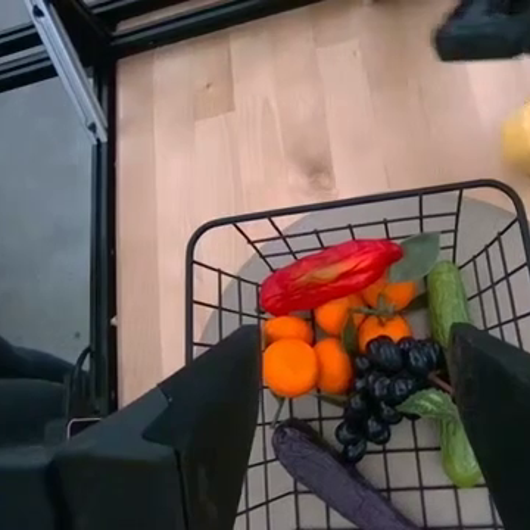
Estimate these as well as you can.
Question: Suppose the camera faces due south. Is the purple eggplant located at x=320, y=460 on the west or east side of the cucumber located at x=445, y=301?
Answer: East.

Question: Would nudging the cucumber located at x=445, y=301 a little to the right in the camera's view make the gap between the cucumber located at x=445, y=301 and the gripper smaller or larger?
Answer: Larger.

